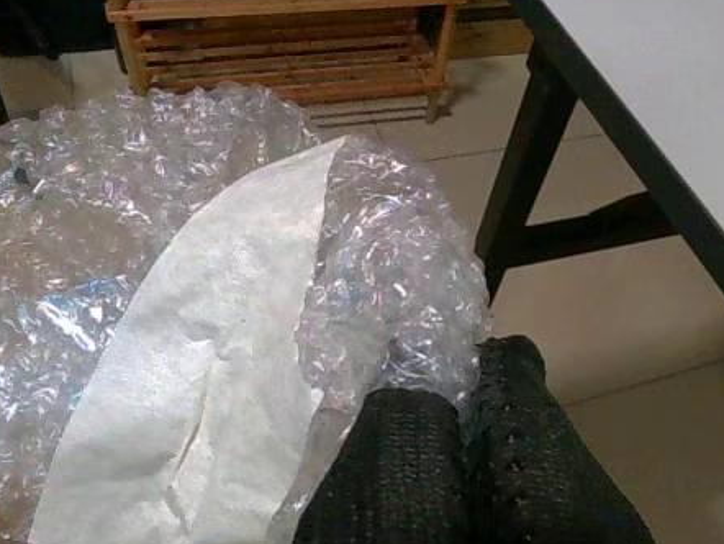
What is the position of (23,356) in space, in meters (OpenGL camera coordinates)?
(-0.058, -0.015, -0.117)

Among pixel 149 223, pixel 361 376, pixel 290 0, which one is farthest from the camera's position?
pixel 290 0

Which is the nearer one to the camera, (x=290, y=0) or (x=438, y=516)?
(x=438, y=516)

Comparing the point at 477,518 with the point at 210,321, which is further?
the point at 210,321

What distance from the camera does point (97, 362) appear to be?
11.4 centimetres

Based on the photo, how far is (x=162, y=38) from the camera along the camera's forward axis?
3.956 ft

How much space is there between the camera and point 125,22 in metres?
1.010

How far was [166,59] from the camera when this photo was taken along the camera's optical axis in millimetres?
1227

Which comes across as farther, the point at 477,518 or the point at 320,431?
the point at 320,431

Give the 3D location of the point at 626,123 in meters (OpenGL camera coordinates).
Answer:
(0.112, 0.062, -0.275)

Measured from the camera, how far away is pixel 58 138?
0.123 m

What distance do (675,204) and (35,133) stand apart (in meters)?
0.225

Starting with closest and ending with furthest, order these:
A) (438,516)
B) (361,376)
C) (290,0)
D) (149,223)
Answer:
(438,516)
(361,376)
(149,223)
(290,0)

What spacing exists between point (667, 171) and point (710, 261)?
0.133 ft

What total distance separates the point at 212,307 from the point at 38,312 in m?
0.033

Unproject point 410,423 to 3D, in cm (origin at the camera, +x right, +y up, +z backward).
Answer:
(0.5, -1.6, -7.1)

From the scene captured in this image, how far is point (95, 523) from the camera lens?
0.366ft

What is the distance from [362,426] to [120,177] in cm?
7.1

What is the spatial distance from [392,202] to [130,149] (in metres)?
0.052

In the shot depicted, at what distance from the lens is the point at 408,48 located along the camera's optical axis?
1.309 meters

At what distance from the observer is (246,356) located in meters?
0.103

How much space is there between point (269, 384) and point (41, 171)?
59mm

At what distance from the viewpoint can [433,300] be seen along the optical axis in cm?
9.1
